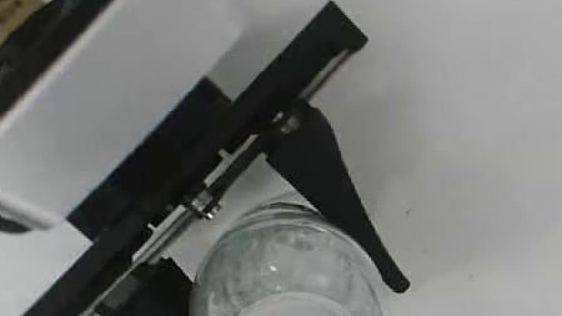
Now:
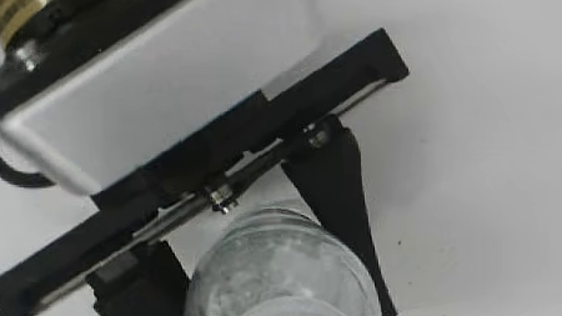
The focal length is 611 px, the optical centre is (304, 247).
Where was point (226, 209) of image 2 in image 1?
[210, 214]
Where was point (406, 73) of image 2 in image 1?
[365, 39]
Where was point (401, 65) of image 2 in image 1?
[357, 33]
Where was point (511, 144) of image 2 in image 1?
[499, 89]
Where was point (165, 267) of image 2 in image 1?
[169, 285]
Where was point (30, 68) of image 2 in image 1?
out of view
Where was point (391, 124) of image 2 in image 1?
[372, 96]
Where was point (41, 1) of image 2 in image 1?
out of view
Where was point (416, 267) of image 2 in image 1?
[428, 234]
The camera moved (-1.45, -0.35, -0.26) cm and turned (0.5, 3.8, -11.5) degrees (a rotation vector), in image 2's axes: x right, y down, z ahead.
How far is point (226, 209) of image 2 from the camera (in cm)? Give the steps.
Same point in image 1: (210, 214)
Lens distortion: small
Without the rotation = (210, 214) rotated by (-0.5, -3.8, 11.5) degrees = (176, 197)
Shift in x = 176 - 226 = -50 px
Pixels from centre = 176 - 304 = -128 px
Depth = (focal length · move right - pixels from centre · move ahead) / shift = (611 · (-1.45) - (-128) · (-0.26)) / (-50) = (-885.95 - 33.28) / (-50) = -919.23 / (-50) = 18.4 cm
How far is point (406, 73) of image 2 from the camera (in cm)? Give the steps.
Same point in image 1: (365, 39)
Lens distortion: small
Without the rotation = (365, 39) rotated by (-0.5, -3.8, 11.5) degrees = (364, 58)
Shift in x = 364 - 406 = -42 px
Pixels from centre = 364 - 304 = 60 px
Depth = (focal length · move right - pixels from centre · move ahead) / shift = (611 · (-1.45) - 60 · (-0.26)) / (-42) = (-885.95 - (-15.6)) / (-42) = -870.35 / (-42) = 20.7 cm
